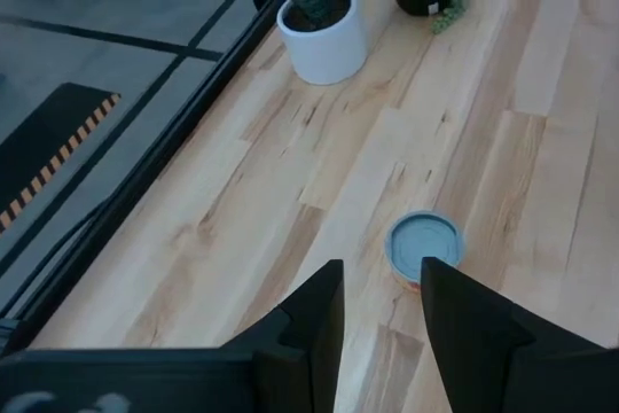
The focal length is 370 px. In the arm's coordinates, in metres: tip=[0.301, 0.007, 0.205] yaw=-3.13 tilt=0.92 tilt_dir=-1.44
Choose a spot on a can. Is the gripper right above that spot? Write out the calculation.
Can: at (425, 243)
Where the gripper would land: (404, 379)
Error right in the picture ≈ 0.028 m
Error up in the picture ≈ 0.101 m
Picture right, in the arm's axes = (cos(yaw), sin(yaw)) = (cos(-3.13), sin(-3.13)) = (-1.000, -0.012)
Picture up, in the arm's axes = (-sin(yaw), cos(yaw)) = (0.012, -1.000)
Move = error right · picture right + error up · picture up = 0.028 · (-1.000, -0.012) + 0.101 · (0.012, -1.000) = (-0.027, -0.101) m
New position = tip + move = (0.301, 0.007) + (-0.027, -0.101) = (0.274, -0.094) m
Distance to move = √((-0.027)² + (-0.101)²) = 0.105 m
Lined up (within 0.02 m)? 0.105 ≥ 0.02, so no
